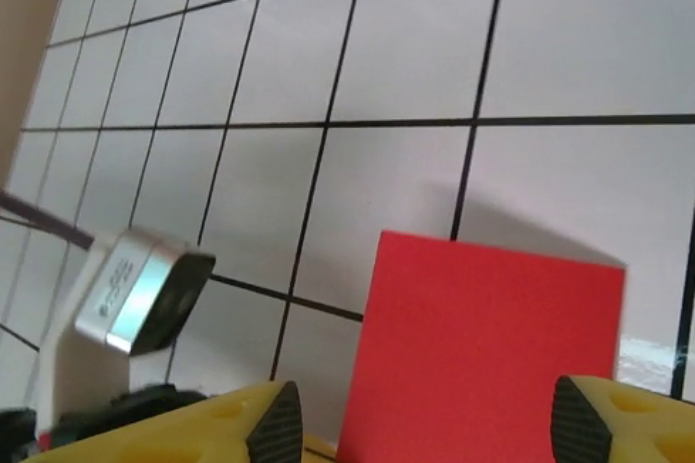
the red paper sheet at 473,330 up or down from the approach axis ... down
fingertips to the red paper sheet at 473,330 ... 11.8 cm
